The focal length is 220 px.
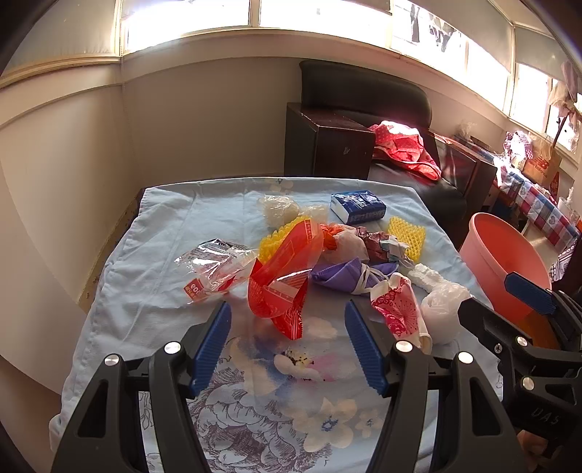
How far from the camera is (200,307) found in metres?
0.210

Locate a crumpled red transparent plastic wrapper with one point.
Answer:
(282, 277)

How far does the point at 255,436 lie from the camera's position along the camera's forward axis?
0.123 meters

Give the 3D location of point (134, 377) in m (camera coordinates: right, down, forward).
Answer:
(-0.057, 0.048, 0.057)

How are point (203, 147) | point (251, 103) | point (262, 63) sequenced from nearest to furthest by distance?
1. point (262, 63)
2. point (251, 103)
3. point (203, 147)

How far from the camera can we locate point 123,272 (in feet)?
0.736

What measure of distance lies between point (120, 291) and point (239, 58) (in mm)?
1199

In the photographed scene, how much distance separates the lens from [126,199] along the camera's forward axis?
1.030 metres

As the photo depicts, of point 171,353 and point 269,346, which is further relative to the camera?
point 269,346

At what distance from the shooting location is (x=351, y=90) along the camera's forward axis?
35.56 inches

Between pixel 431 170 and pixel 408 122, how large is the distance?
404 mm

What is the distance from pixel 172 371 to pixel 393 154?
1.071 m

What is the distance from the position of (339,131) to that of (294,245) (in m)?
0.524

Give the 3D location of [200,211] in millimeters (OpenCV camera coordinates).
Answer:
(-139, -57, 334)

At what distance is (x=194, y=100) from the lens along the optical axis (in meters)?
0.941

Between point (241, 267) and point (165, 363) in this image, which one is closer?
point (165, 363)

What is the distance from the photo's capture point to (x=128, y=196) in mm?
1060

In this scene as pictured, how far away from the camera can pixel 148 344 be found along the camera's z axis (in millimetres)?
170
